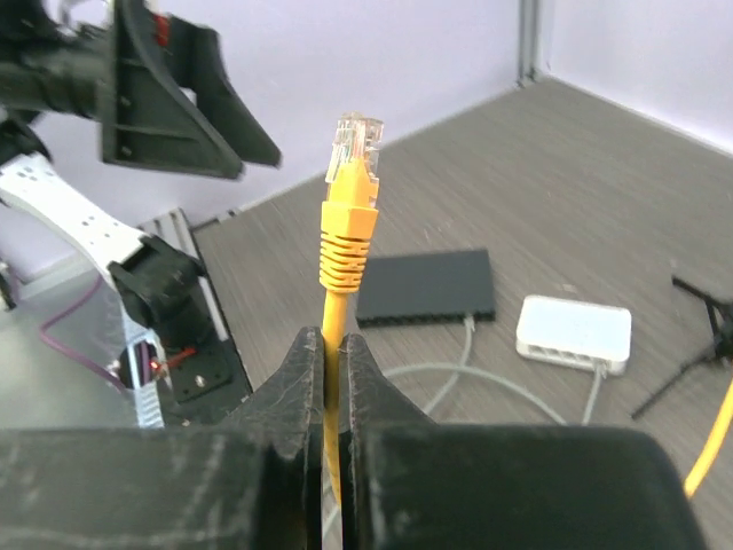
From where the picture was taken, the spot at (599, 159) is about 29 inches away.
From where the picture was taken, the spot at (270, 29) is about 29 inches away.
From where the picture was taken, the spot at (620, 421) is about 18 inches away.
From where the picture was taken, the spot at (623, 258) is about 23 inches away.
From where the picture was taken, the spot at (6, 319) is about 29 inches away.
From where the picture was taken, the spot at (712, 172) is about 27 inches away.
